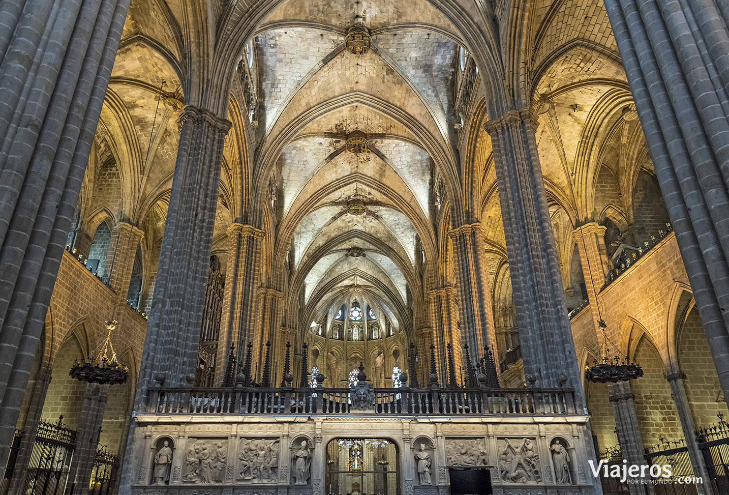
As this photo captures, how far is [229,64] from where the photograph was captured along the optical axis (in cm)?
1513

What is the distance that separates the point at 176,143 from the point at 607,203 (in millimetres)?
16926

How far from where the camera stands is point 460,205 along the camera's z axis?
20657mm

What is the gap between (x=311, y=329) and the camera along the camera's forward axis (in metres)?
42.4

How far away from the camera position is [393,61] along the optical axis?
2124 cm

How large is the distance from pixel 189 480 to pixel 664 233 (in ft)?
46.3

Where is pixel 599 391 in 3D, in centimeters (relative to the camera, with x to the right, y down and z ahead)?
(934, 571, 2067)

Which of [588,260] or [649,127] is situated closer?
[649,127]

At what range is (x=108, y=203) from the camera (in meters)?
19.8

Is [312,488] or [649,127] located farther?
[312,488]

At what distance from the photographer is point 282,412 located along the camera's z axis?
9602 millimetres

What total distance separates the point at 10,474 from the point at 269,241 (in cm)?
1522

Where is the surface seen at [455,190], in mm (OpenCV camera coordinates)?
(3705, -2333, 21128)

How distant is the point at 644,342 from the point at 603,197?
5.90 meters

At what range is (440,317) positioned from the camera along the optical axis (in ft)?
84.5

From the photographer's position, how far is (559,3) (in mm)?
14638

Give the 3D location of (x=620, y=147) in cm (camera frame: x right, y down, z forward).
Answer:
(957, -374, 1949)

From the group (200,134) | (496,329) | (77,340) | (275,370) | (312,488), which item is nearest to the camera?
(312,488)

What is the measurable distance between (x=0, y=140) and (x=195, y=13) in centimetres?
1008

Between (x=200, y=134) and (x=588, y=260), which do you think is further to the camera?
(x=588, y=260)

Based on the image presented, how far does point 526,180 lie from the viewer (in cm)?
1332

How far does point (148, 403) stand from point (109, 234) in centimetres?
1339

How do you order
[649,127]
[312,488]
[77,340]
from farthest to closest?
1. [77,340]
2. [312,488]
3. [649,127]
